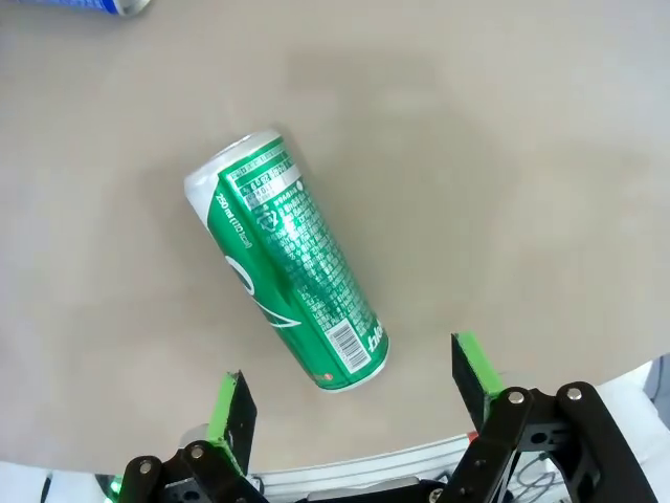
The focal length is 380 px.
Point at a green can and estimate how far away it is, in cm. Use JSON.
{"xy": [288, 267], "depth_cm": 17.1}
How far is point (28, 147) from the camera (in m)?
0.178
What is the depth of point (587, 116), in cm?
19.7
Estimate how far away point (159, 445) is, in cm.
28.1
